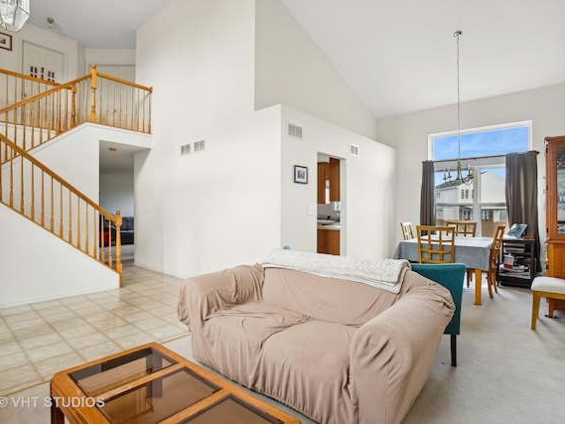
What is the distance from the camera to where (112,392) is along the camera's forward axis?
1509mm

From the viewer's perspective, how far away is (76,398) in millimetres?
1399

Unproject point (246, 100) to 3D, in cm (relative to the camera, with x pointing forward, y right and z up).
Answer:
(463, -52, 162)

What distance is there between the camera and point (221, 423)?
1.32m

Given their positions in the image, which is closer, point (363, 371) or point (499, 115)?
point (363, 371)

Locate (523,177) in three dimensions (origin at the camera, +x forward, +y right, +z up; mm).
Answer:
(5780, 4365, 629)

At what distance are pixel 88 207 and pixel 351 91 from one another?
18.4 feet

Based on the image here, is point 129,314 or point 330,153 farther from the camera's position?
point 330,153

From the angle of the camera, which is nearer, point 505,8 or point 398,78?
point 505,8

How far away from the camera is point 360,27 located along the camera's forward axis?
16.7 ft

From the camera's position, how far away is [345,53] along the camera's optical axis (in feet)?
18.8

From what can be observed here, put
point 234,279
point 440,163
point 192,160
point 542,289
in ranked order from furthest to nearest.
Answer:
point 440,163 > point 192,160 > point 542,289 > point 234,279

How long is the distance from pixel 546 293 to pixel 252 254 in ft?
11.0

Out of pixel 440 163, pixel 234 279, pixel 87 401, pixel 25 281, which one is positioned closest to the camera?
pixel 87 401

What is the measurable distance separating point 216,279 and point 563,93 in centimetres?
681

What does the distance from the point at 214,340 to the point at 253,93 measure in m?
3.44

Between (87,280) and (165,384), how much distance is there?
12.5 ft

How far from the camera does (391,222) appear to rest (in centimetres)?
734

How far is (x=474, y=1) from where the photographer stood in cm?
429

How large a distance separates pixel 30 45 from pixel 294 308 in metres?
8.61

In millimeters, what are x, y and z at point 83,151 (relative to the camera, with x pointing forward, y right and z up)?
(5600, -3508, 1069)

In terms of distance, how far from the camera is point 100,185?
10899 millimetres

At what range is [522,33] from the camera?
462 centimetres
